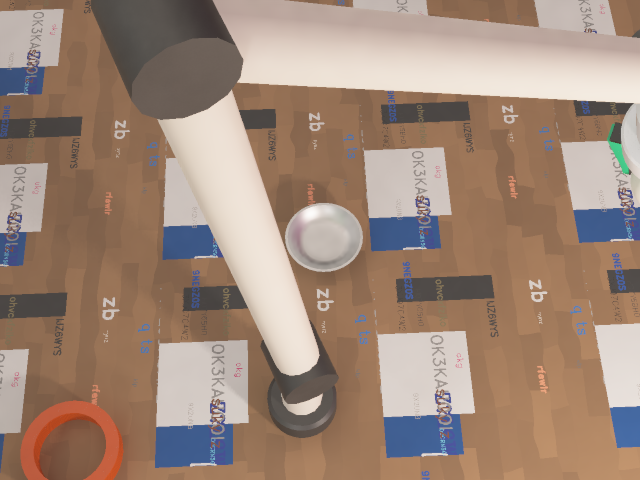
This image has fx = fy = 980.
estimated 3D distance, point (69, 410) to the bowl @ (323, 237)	34.9 cm
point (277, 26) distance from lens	48.5 cm
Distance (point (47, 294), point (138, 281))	10.6 cm
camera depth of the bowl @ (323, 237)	115.9 cm
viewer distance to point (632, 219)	117.1 cm
